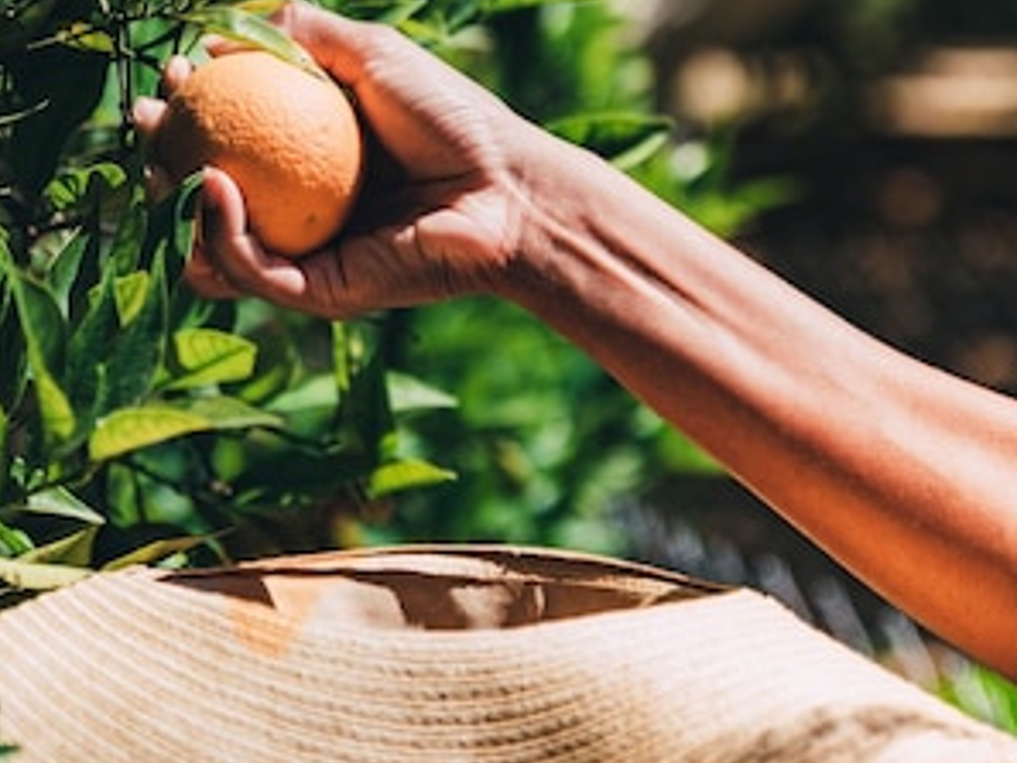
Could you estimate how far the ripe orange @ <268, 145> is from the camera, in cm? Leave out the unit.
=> 115.4
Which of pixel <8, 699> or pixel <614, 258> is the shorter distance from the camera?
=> pixel <8, 699>
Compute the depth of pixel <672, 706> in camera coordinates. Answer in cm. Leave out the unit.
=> 105.4
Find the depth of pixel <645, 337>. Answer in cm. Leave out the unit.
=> 120.4
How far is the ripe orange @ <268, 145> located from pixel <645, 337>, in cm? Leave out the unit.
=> 15.8
